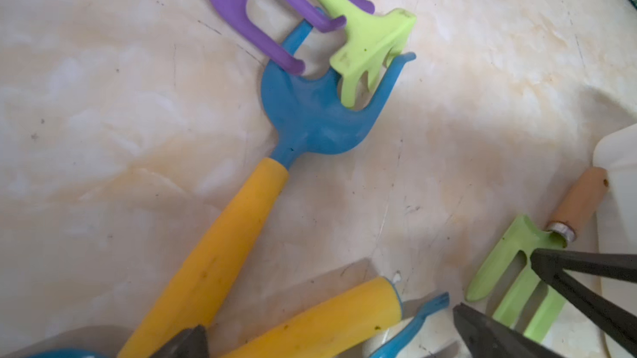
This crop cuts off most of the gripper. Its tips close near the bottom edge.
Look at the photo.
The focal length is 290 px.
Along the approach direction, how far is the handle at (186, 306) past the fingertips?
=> Approx. 1.0 in.
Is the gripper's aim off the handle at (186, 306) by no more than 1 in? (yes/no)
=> No.
